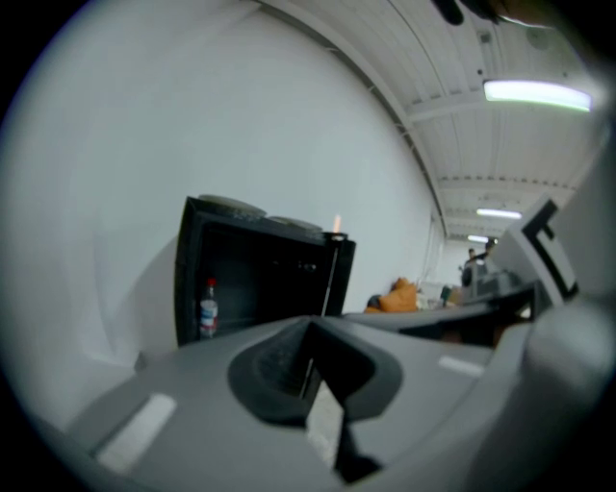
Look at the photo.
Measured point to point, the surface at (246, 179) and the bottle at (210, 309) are 53.6cm apart.
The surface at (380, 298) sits 128.1cm from the camera.
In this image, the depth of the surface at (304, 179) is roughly 72.2cm.
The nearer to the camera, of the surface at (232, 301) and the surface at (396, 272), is the surface at (232, 301).
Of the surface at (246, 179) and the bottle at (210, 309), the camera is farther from the surface at (246, 179).
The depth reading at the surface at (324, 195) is 81.4cm.
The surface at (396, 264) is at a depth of 156.4cm.
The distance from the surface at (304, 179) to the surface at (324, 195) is 15.8cm.
